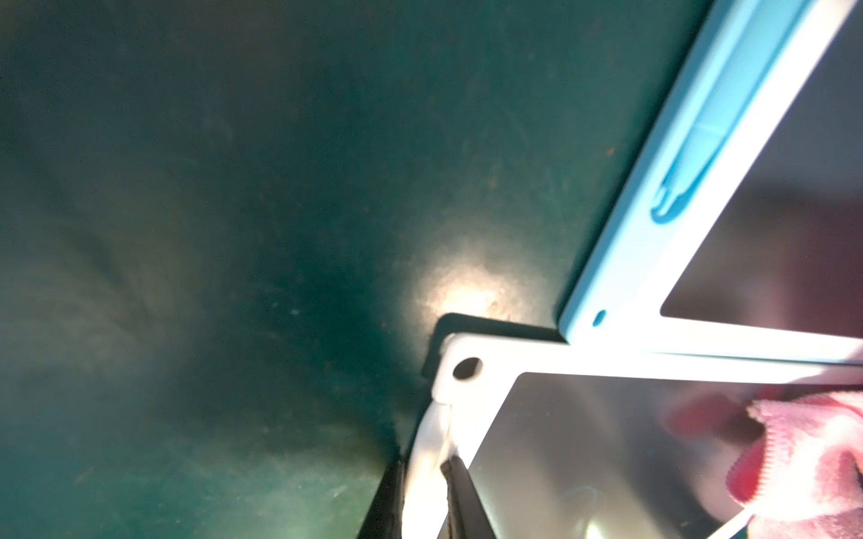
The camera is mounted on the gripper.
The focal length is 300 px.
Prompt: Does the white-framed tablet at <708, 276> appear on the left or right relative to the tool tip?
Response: right

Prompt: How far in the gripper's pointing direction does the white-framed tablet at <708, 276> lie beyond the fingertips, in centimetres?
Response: 0.9 cm

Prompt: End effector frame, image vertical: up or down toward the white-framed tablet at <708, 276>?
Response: up

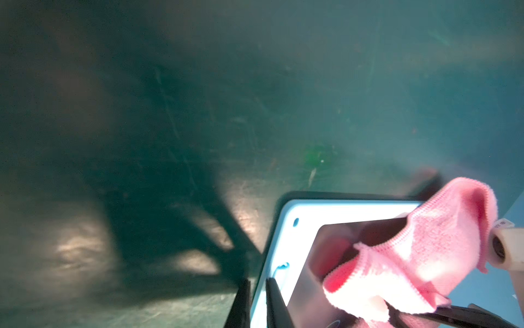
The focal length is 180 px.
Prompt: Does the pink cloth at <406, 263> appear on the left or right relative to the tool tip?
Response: right

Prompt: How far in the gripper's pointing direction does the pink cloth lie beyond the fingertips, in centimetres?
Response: 3.3 cm

